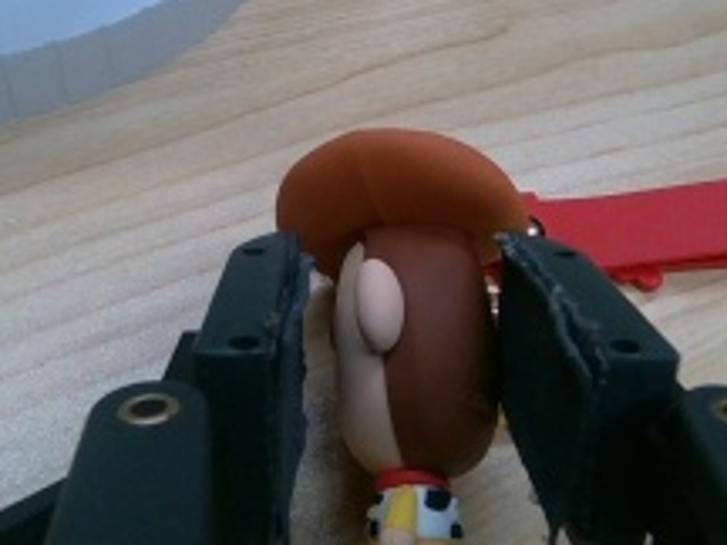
Which one is farther, camera-wise: the spot at pixel x=358, y=388 or the spot at pixel x=307, y=136?
Answer:
The spot at pixel x=307, y=136
Would you say the spot at pixel x=213, y=15 is behind the spot at pixel x=254, y=378, depth-wise, from the camera's view? Answer yes or no.
Answer:
Yes
Find the distance between the spot at pixel x=644, y=425 and the camera.
Answer:
Approximately 73 mm
